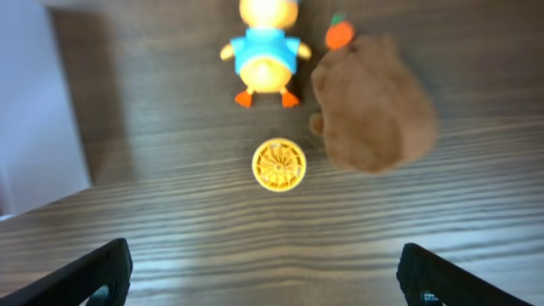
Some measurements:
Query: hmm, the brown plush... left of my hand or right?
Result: The brown plush? right.
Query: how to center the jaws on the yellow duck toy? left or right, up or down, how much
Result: Translate 0.004 meters left and 0.052 meters up.
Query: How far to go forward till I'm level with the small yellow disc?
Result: Approx. 0.164 meters.
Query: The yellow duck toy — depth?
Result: About 0.228 meters.
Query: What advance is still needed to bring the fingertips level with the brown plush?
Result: Roughly 0.120 meters ahead of the tips.
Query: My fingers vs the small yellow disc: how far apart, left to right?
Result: Best guess: 0.007 meters right.
